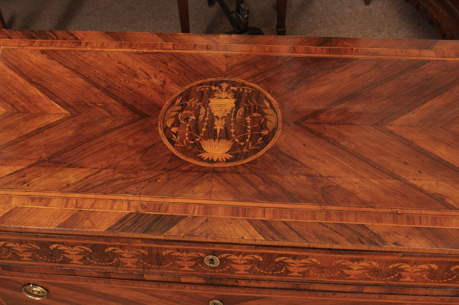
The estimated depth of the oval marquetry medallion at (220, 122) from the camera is 74.0 inches.
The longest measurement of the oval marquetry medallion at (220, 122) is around 13.0 inches.
